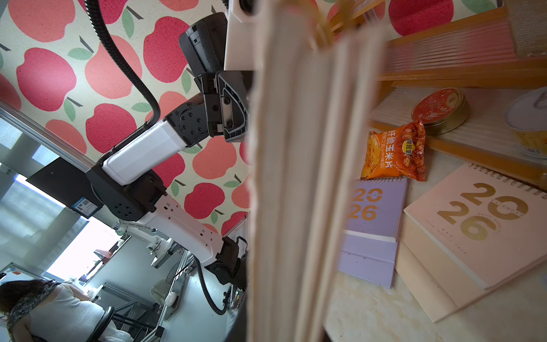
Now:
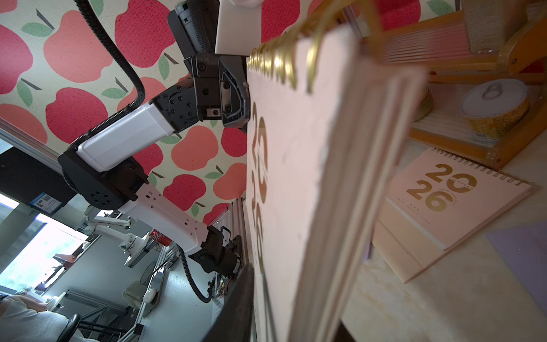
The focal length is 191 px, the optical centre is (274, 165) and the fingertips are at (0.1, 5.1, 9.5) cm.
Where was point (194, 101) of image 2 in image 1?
[204, 117]
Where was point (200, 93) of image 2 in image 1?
[211, 109]
